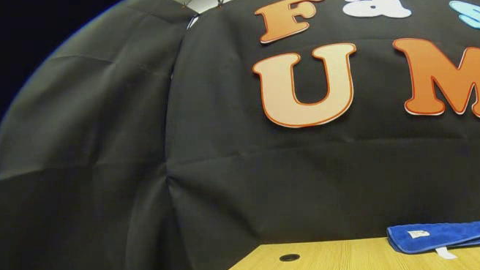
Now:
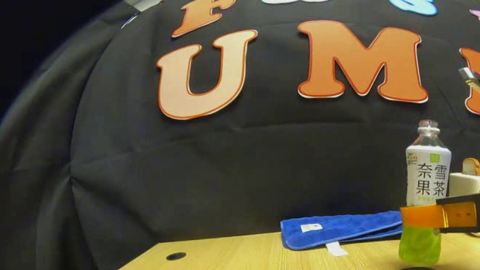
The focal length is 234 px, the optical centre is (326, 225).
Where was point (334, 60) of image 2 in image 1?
[431, 79]
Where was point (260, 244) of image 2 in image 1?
[372, 248]
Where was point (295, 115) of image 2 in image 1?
[402, 129]
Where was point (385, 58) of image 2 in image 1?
[474, 78]
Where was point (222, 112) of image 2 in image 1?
[333, 123]
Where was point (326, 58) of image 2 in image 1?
[425, 76]
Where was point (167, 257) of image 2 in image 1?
[280, 258]
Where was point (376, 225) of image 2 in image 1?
[476, 232]
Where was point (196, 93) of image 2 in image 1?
[304, 102]
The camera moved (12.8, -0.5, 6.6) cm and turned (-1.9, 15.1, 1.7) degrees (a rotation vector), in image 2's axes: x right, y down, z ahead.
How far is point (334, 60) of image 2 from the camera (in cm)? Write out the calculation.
Same point in image 1: (431, 79)
Lens distortion: too large to triangulate
Estimated depth ≈ 47.1 cm
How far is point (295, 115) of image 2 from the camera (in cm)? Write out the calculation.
Same point in image 1: (402, 129)
Lens distortion: too large to triangulate
Estimated depth ≈ 53.7 cm
